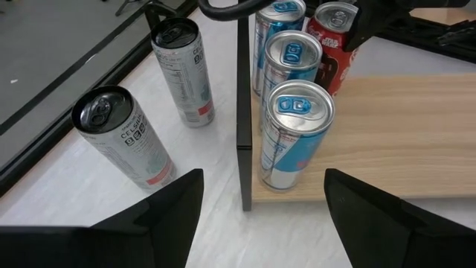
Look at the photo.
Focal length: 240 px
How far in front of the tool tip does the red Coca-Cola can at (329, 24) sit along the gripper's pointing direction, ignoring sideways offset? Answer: About 0.179 m.
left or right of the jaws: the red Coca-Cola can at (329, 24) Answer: Right.
